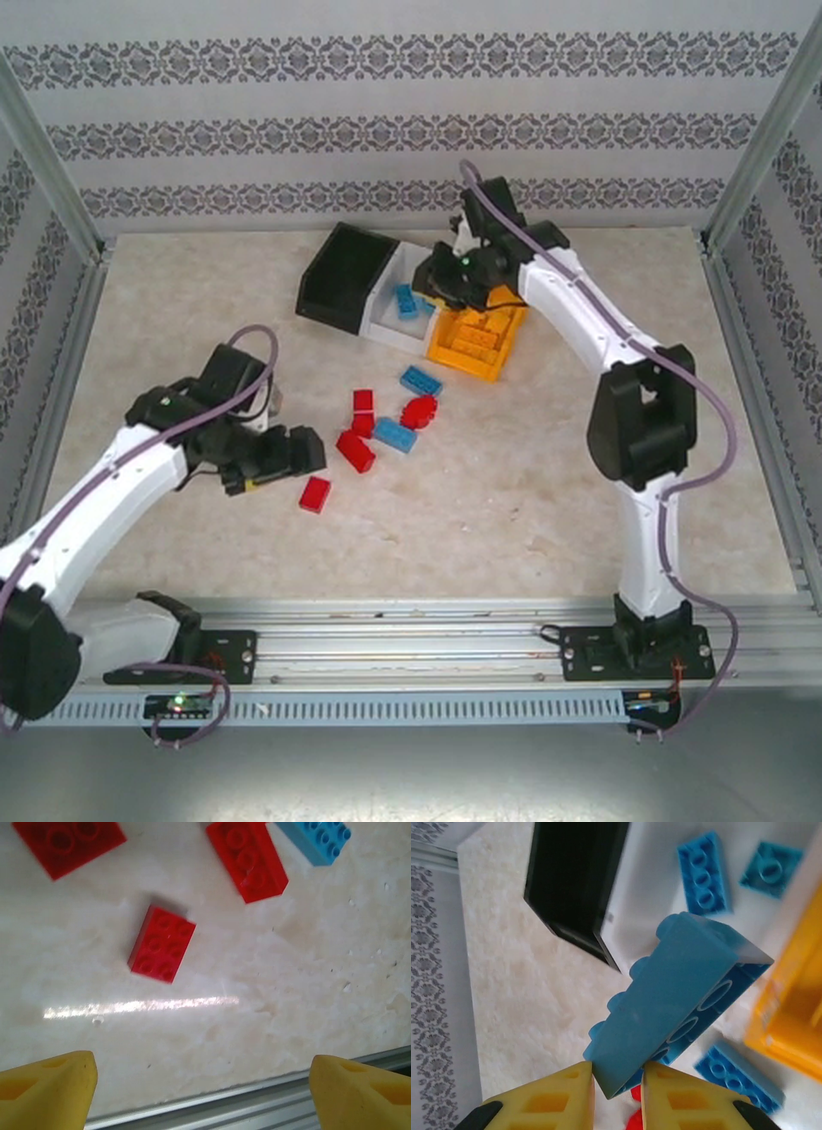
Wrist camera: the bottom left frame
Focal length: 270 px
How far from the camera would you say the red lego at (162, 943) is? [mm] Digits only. 184
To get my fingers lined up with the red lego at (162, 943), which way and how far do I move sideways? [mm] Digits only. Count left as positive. 29
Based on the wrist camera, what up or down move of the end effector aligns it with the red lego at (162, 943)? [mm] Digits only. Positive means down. -6
